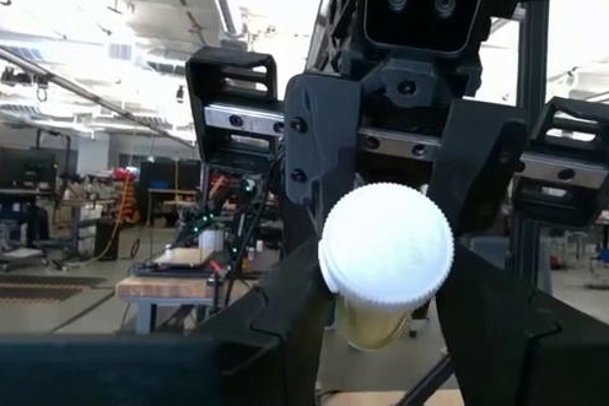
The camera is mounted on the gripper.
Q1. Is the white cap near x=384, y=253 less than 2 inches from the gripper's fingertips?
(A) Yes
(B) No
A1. (A) Yes

